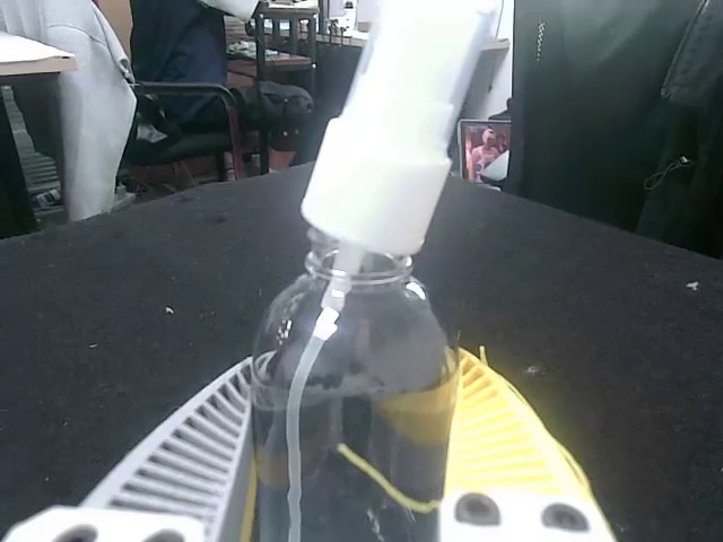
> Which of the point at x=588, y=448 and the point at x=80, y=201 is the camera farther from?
point at x=80, y=201
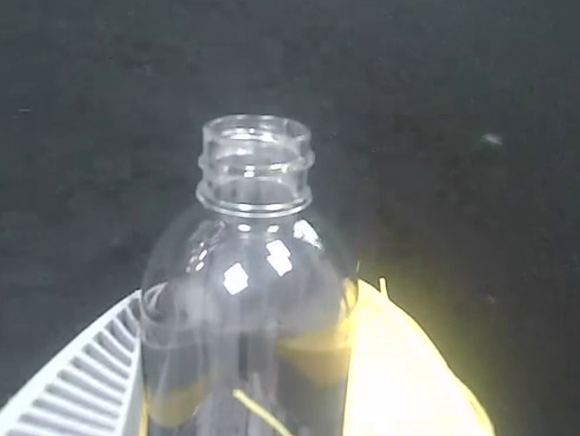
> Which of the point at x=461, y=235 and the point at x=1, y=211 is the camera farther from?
point at x=461, y=235
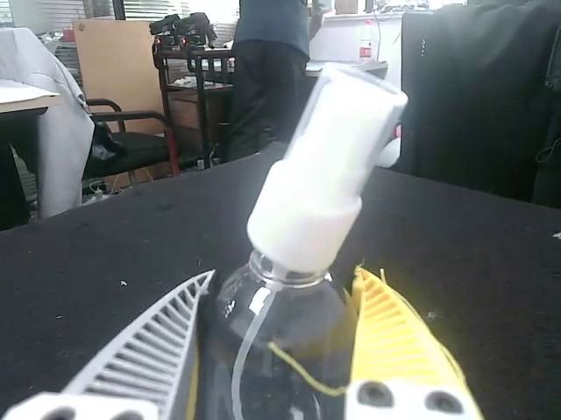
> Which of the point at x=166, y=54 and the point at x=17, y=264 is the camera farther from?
point at x=166, y=54
